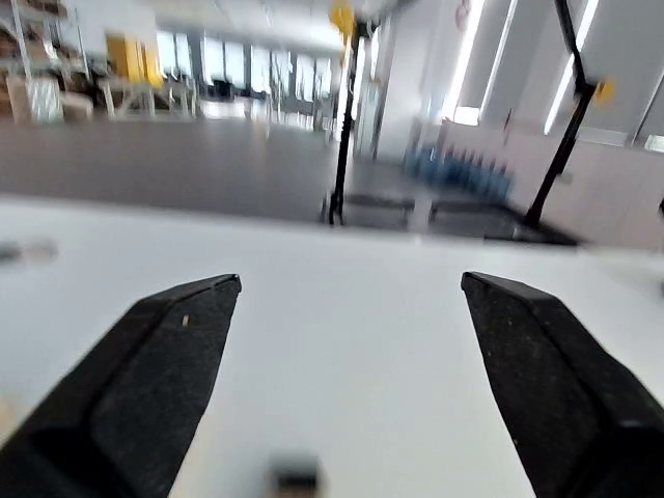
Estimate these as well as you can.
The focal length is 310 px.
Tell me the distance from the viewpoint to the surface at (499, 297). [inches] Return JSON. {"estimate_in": 3.1}
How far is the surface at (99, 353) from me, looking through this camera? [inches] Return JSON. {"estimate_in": 2.2}
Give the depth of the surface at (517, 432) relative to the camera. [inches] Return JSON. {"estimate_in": 2.7}
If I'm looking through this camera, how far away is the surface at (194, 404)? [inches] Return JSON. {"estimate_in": 2.9}
